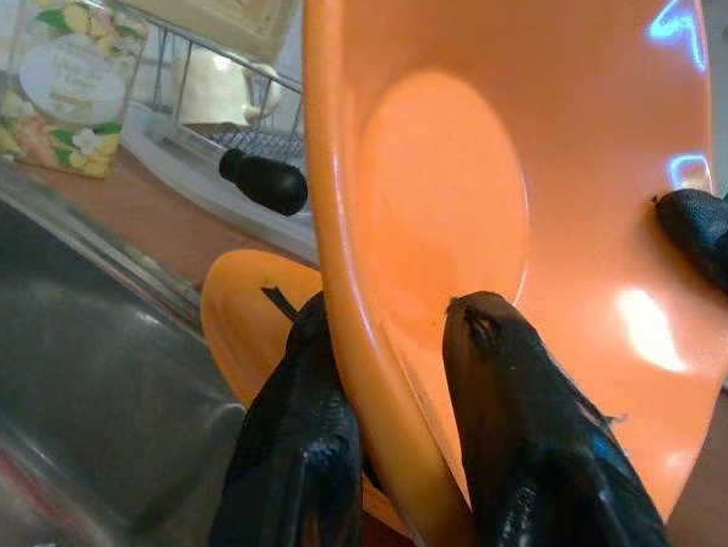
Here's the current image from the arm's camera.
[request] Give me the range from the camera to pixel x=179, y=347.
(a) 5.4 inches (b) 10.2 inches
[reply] b
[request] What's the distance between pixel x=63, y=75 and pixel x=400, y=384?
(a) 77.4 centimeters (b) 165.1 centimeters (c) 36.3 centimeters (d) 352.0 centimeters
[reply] c
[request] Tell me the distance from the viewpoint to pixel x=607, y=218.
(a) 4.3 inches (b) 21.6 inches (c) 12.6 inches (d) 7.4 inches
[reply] d
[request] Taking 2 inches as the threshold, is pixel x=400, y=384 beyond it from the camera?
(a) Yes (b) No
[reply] a
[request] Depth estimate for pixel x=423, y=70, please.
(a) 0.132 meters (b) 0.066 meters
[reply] a
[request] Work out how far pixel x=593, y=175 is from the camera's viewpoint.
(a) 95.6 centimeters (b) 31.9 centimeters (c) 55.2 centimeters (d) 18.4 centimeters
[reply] d
